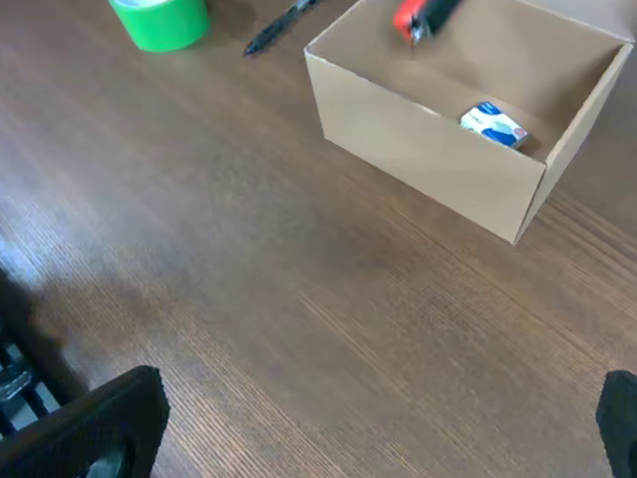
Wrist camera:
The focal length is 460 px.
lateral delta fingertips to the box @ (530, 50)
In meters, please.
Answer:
0.118 m to the right
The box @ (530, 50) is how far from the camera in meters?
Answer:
approx. 0.372 m
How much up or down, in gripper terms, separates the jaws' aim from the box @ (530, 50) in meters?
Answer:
0.045 m up
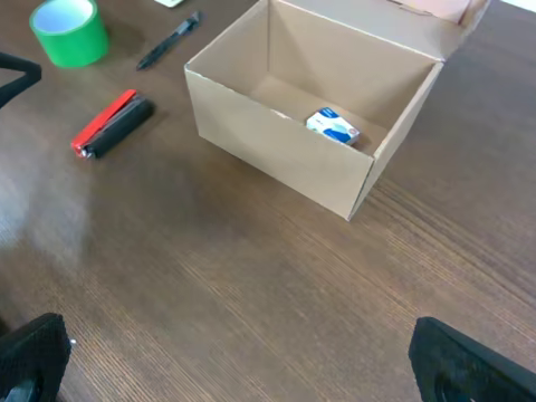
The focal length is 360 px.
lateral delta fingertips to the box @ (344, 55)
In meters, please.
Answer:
0.106 m to the right
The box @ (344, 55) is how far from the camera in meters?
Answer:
approx. 0.376 m
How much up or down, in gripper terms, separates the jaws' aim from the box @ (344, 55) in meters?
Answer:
0.052 m up
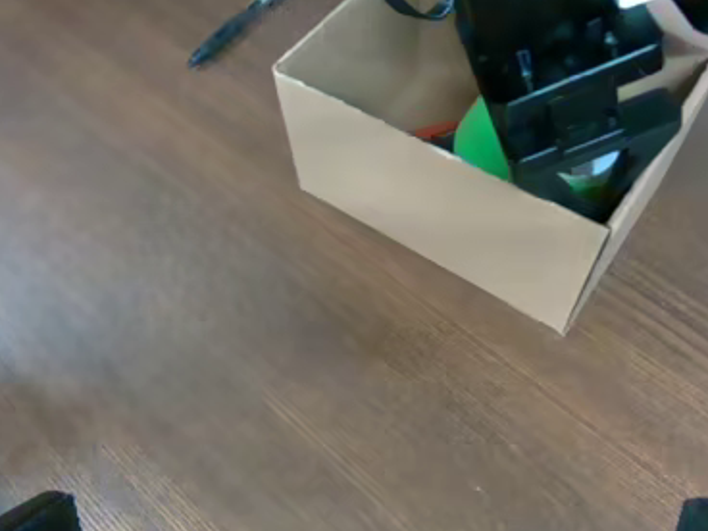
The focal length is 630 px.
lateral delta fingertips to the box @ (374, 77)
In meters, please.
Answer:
0.006 m to the left
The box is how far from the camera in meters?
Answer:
approx. 0.409 m
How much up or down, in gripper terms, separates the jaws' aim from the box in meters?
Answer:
0.031 m up
